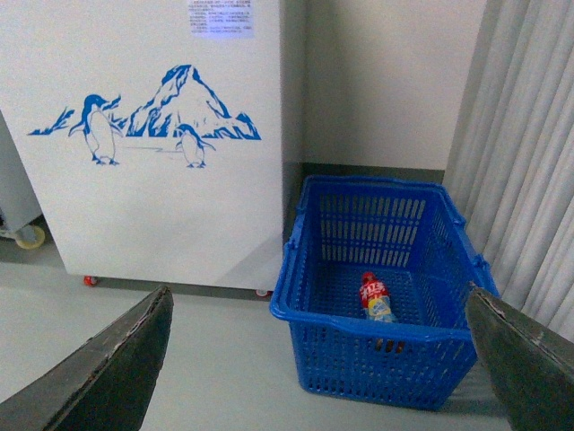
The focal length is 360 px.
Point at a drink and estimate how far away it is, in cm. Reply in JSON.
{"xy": [377, 297], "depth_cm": 77.3}
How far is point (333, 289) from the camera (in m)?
0.872
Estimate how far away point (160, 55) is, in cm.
54.4
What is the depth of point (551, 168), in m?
0.564
